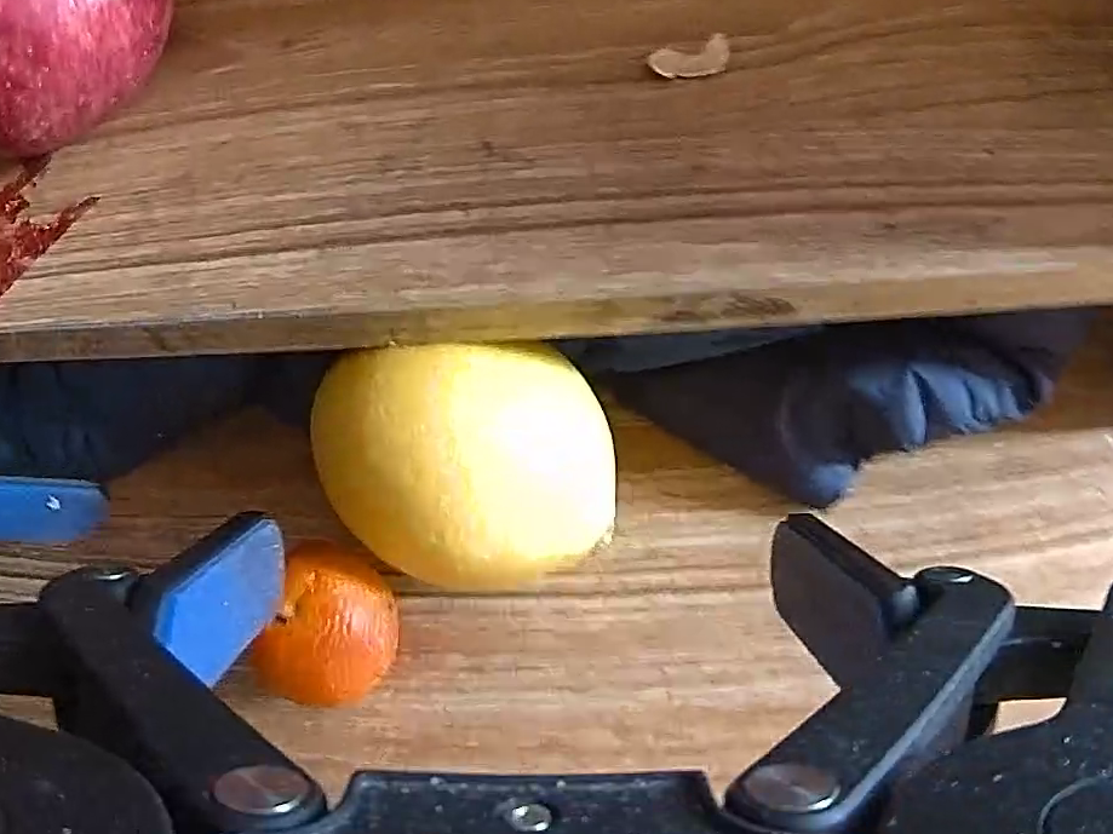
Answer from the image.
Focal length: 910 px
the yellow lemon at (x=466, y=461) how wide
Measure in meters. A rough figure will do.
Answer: Approx. 0.06 m
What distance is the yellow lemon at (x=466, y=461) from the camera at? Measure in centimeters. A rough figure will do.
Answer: Approx. 16 cm
